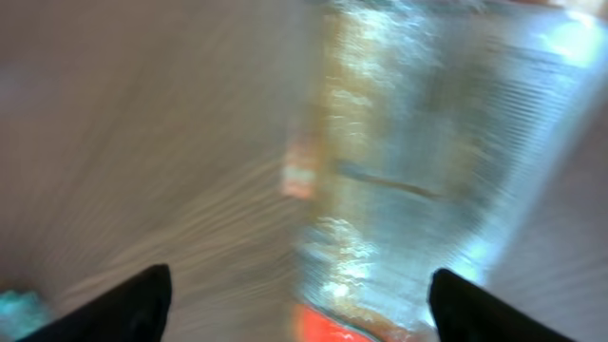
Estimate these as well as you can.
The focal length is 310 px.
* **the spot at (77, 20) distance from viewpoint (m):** 0.230
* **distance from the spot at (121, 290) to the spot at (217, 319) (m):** 0.273
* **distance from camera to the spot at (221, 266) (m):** 0.283
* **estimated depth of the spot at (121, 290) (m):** 0.073
